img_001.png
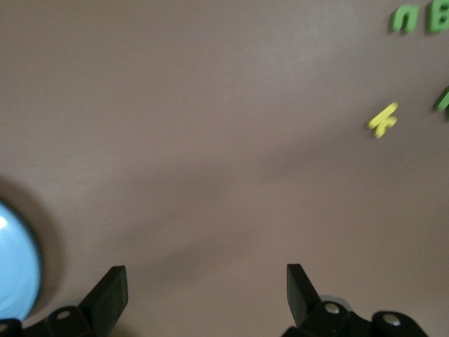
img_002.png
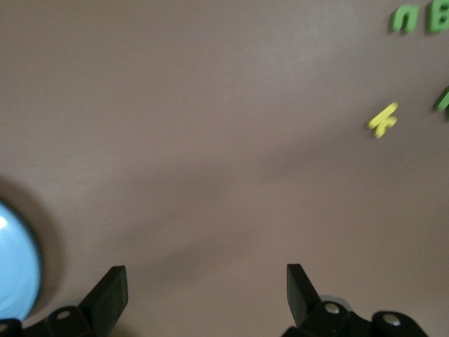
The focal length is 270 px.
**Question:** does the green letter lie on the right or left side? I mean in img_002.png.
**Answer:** Right

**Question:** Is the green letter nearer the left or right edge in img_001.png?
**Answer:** Right

